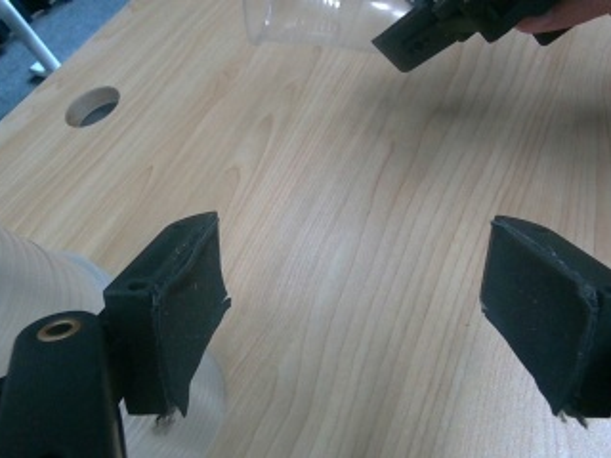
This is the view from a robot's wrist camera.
Input: Of the point at (550, 134) and the point at (409, 81), which has the smaller depth?
Output: The point at (550, 134)
Input: Of the point at (273, 165) and the point at (491, 170), which has the smaller depth?
Output: The point at (491, 170)
Input: Of the point at (228, 115) and the point at (491, 113), which has the smaller depth?
Output: The point at (491, 113)
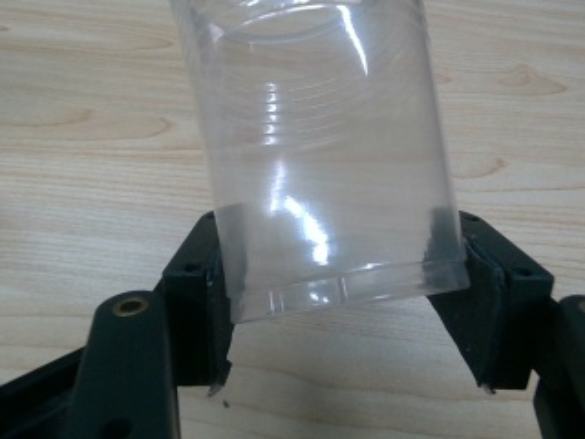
Input: Of the point at (220, 284) and the point at (353, 357), which has the smaller depth?
Output: The point at (220, 284)
Input: Of the point at (309, 24) and the point at (172, 242), which has the smaller depth?
Output: The point at (309, 24)
Input: Of the point at (514, 37) and the point at (26, 361), which has the smaller depth?
Output: The point at (26, 361)
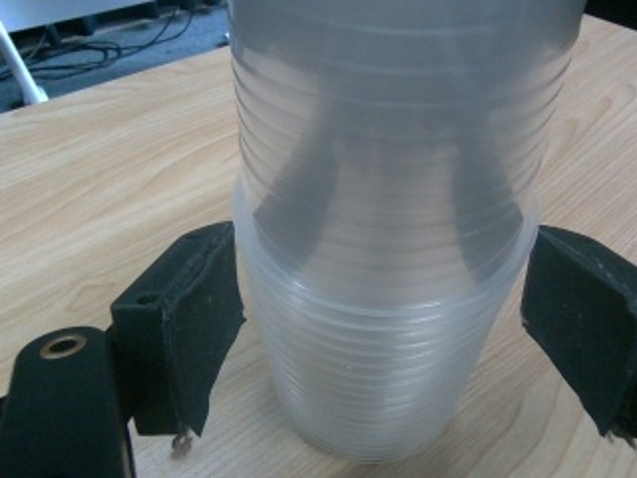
Input: Of the point at (582, 62) and the point at (206, 204), which has the smaller depth?
Output: The point at (206, 204)
Input: Of the point at (24, 18) and the point at (341, 369), which has the smaller depth?
Output: The point at (341, 369)
Input: Of the point at (8, 162) and the point at (498, 407), which has the smaller depth?
Output: The point at (498, 407)
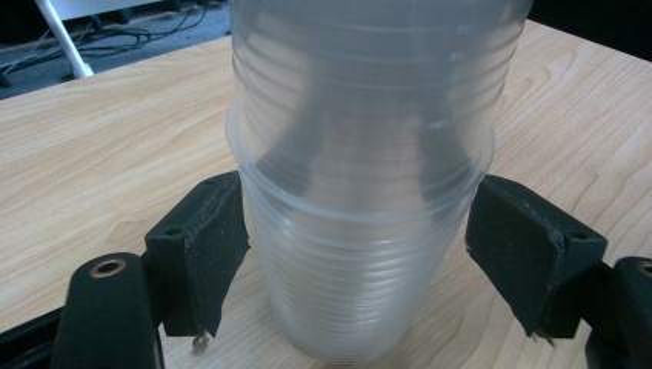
Input: Of the point at (56, 31) and the point at (632, 237), which has the smaller depth?
Output: The point at (632, 237)
Input: Of the point at (34, 229) and the point at (68, 91), which has the smaller depth?
Output: The point at (34, 229)
Input: Of the point at (385, 205) and the point at (53, 231), which has the smaller depth?
Output: The point at (385, 205)
